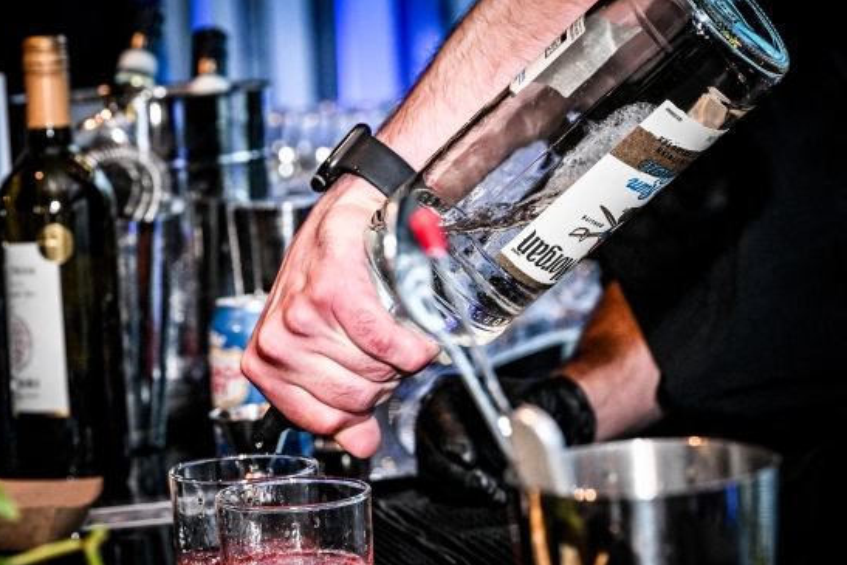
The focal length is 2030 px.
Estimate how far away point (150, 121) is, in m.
1.533
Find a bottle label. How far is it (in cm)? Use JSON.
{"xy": [606, 195], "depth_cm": 95.6}
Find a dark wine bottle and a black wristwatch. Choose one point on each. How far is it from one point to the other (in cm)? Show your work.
Dark wine bottle: pixel (61, 290), depth ~ 137.1 cm
Black wristwatch: pixel (363, 163), depth ~ 108.9 cm
Gap across the image ~ 21.3 cm
Depth gap = 137.1 - 108.9 = 28.2 cm
Straight-line distance = sqrt(gap across the image**2 + depth gap**2) = sqrt(21.3**2 + 28.2**2) = 35.3 cm
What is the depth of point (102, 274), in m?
1.402
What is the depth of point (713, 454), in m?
0.745
